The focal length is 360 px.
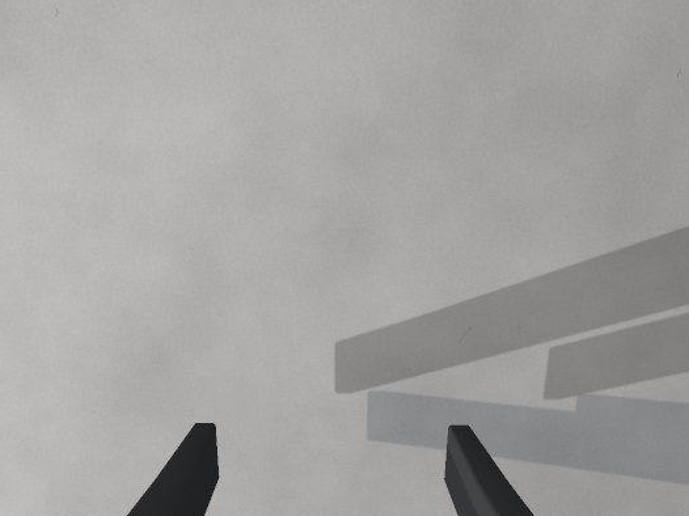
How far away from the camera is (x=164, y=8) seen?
0.315 feet

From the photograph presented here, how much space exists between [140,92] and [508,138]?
10.7 cm

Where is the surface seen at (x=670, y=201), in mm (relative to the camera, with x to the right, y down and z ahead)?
(95, -17, 110)

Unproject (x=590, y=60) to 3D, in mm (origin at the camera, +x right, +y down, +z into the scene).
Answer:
(67, -54, 101)

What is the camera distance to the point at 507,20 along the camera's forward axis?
0.323 ft

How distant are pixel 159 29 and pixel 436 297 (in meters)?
0.113

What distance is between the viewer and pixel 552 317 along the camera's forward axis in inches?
4.62

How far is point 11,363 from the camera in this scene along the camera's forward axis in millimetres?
119

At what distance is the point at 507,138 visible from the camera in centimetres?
10.5

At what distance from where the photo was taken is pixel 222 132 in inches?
4.07

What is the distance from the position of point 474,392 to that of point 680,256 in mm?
75

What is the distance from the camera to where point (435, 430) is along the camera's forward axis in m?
0.126

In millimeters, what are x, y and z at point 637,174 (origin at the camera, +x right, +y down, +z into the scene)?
(85, -24, 108)

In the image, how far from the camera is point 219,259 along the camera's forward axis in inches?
4.40

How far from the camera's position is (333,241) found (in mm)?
111
